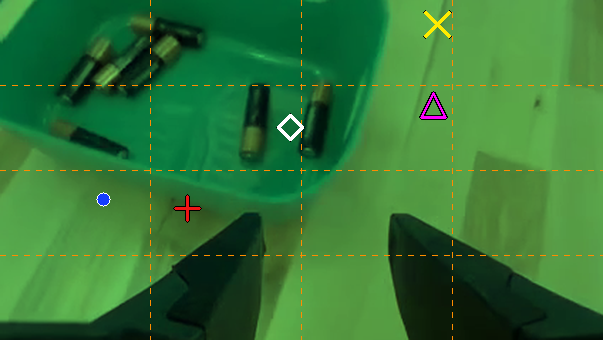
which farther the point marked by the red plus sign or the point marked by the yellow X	the point marked by the yellow X
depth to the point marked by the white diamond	0.288 metres
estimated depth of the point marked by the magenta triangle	0.305 metres
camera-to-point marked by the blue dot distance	0.266 metres
